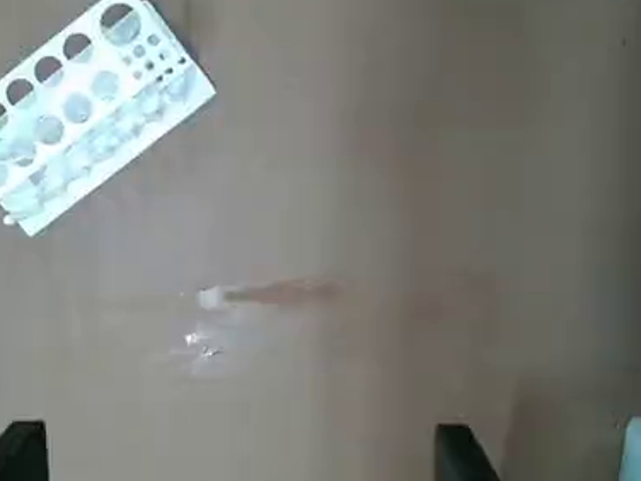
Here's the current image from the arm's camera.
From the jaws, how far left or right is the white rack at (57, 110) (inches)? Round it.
Left 7 in.
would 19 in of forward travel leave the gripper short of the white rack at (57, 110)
No.
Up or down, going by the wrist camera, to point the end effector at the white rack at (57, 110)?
Up.
